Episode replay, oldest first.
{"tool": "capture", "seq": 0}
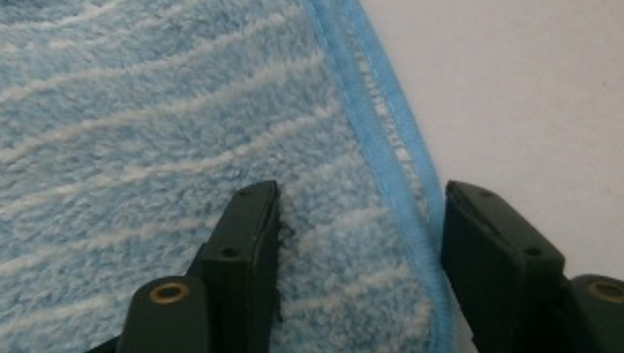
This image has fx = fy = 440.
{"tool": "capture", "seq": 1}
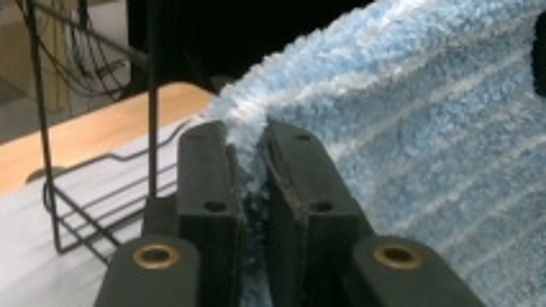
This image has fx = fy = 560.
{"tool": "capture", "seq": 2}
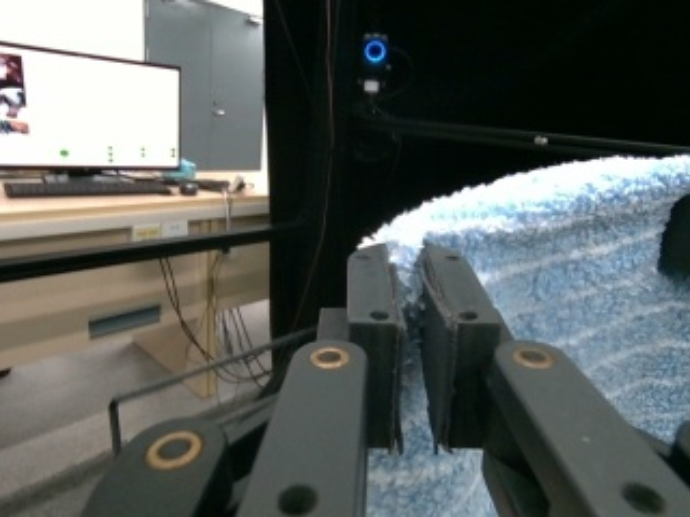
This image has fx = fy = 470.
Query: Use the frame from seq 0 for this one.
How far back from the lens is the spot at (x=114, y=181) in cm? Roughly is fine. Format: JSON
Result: {"answer_cm": 9}
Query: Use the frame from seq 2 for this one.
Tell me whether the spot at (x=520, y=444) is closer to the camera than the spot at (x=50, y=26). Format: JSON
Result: {"answer": true}
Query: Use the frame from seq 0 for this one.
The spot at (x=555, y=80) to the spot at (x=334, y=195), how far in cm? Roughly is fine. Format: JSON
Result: {"answer_cm": 8}
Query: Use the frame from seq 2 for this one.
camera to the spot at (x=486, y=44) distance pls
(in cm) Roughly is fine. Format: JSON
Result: {"answer_cm": 115}
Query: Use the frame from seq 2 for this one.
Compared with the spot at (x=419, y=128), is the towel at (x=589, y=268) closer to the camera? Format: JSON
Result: {"answer": true}
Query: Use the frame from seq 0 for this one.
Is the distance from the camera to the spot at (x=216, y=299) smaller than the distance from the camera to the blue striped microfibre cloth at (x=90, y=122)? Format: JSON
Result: {"answer": true}
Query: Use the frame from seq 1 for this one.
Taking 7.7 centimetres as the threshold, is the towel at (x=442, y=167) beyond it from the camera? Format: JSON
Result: {"answer": true}
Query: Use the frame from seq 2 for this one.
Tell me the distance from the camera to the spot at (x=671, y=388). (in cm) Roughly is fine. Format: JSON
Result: {"answer_cm": 18}
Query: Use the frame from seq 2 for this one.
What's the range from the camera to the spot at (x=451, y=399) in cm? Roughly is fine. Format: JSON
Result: {"answer_cm": 8}
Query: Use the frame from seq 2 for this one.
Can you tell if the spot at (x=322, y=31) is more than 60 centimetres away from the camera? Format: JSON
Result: {"answer": true}
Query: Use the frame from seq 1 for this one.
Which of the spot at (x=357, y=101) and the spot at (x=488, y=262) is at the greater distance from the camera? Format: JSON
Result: {"answer": "spot at (x=488, y=262)"}
